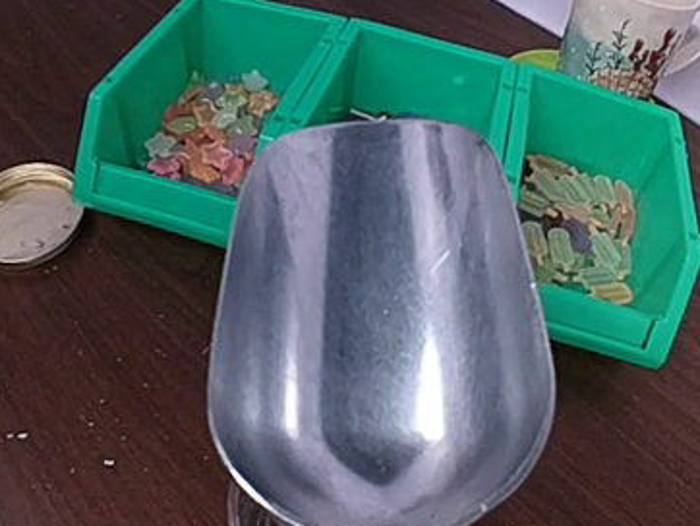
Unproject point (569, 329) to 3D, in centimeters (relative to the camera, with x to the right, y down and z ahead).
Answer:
(11.9, 3.7, 34.2)

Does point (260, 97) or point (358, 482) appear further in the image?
point (260, 97)

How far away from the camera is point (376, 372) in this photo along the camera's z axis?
122mm

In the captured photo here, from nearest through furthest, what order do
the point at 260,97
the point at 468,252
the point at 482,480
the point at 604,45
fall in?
the point at 482,480
the point at 468,252
the point at 604,45
the point at 260,97

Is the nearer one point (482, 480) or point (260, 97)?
point (482, 480)

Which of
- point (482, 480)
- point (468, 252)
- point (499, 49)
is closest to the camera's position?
point (482, 480)

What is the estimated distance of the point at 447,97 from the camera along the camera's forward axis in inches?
17.58

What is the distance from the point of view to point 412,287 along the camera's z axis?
5.15 inches

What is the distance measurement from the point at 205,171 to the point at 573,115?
0.253 m

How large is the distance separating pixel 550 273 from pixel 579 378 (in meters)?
0.072

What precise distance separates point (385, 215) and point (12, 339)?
0.290 metres

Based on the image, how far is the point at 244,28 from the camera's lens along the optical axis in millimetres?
451

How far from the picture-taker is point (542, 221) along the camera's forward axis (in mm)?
423

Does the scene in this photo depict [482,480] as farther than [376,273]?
No

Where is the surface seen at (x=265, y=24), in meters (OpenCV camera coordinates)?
(-0.061, -0.170, 0.445)

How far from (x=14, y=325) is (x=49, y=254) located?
0.166 ft

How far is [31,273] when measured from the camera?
0.371m

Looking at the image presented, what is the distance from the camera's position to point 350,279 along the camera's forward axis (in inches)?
5.23

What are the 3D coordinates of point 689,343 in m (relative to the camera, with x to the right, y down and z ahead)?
(0.219, 0.054, 0.384)

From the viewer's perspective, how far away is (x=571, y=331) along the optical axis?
1.123 ft

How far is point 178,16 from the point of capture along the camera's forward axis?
1.386 ft

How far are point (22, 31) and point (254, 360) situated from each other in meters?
0.555

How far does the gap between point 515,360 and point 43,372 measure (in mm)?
299
